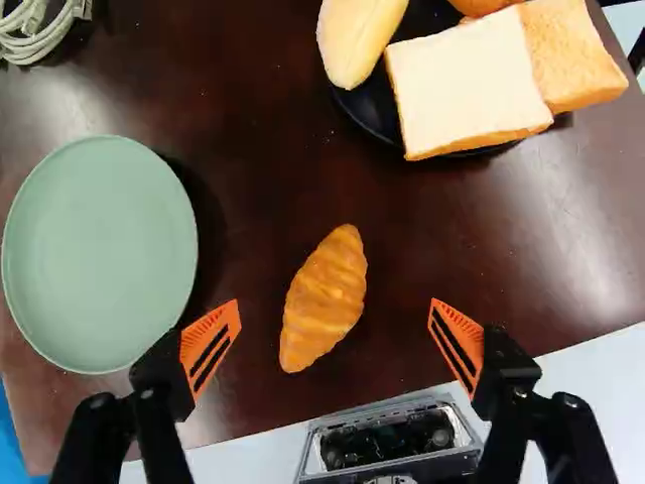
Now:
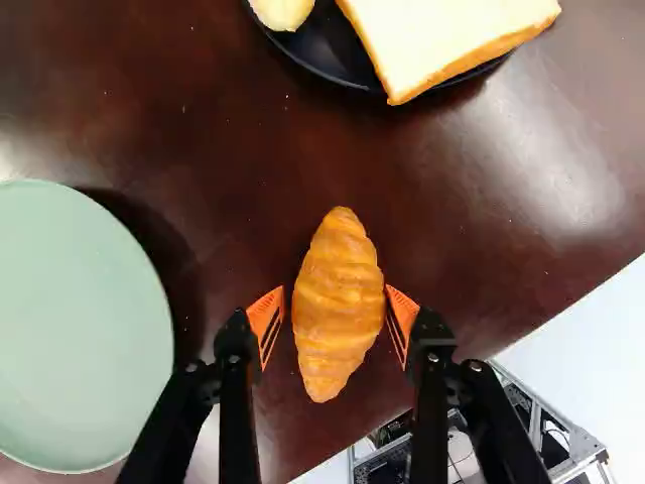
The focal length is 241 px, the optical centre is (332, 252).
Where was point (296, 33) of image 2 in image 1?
[351, 92]
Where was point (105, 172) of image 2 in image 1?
[183, 151]
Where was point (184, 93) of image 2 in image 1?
[259, 110]
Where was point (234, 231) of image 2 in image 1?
[263, 221]
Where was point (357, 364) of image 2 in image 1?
[326, 349]
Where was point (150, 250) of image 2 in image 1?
[197, 217]
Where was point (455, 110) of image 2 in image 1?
[460, 174]
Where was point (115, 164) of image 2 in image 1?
[192, 148]
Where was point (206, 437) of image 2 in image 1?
hidden
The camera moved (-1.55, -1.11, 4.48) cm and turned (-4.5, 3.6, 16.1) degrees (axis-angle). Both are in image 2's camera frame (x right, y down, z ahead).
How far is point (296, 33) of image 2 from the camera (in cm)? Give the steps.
Same point in image 1: (351, 92)
Lens distortion: small
Corrected for the turn = (351, 92) rotated by (4.5, -3.6, -16.1) degrees = (286, 66)
Shift in y = 66 - 33 = 33 px
Pixels from centre = 66 - 252 = -186 px
Depth = (focal length * move down - pixels from centre * move ahead) / shift = (241 * (-1.11) - (-186) * 4.48) / 33 = (-267.51 - (-833.28)) / 33 = 565.77 / 33 = 17.1 cm
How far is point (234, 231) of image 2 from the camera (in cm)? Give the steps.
Same point in image 1: (263, 221)
Lens distortion: small
Corrected for the turn = (263, 221) rotated by (4.5, -3.6, -16.1) degrees = (237, 224)
Shift in y = 224 - 231 = -7 px, too small to triangulate
Depth by eye ≈ 19.9 cm
